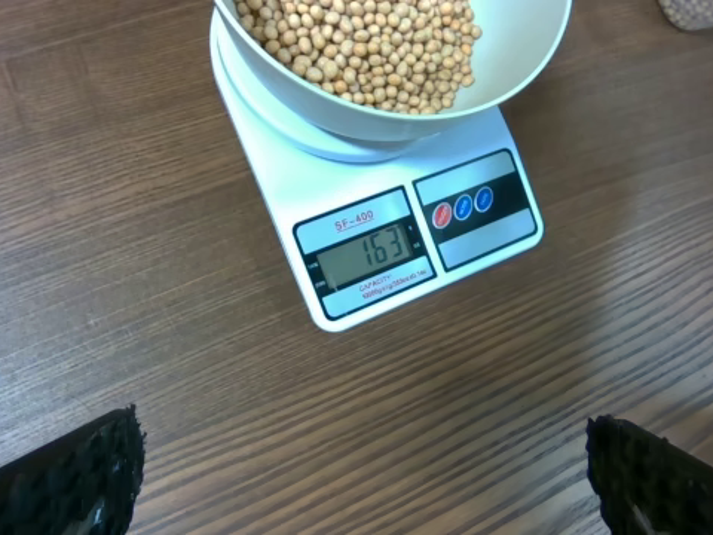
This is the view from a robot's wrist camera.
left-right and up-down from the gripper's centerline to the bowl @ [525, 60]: 6.9 centimeters to the right, then 6.1 centimeters up.
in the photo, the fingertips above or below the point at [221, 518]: Above.
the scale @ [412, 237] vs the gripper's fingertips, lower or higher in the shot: Higher.
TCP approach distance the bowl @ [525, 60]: 17.1 centimeters.
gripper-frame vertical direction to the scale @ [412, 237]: Down.
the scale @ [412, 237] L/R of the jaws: Right.
